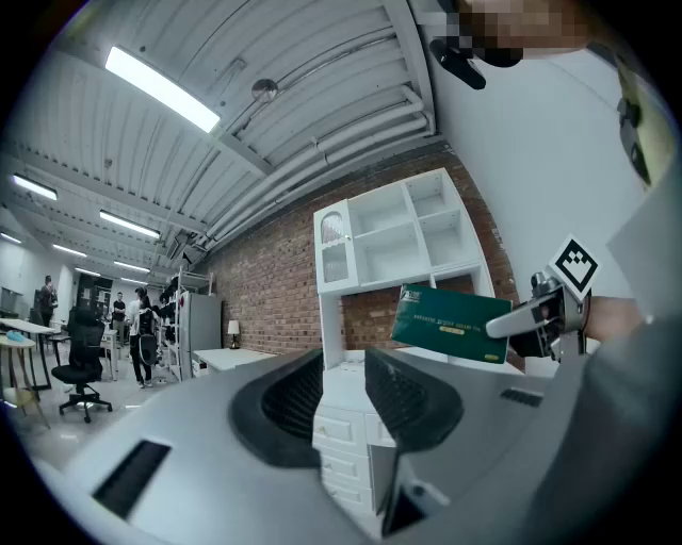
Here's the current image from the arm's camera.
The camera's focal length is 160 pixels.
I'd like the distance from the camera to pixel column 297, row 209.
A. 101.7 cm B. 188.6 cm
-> B. 188.6 cm
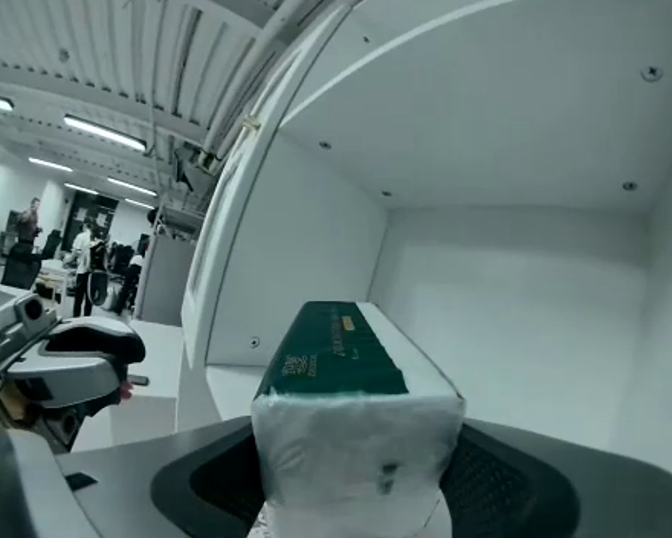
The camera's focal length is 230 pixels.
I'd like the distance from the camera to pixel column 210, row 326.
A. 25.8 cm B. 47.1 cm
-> A. 25.8 cm
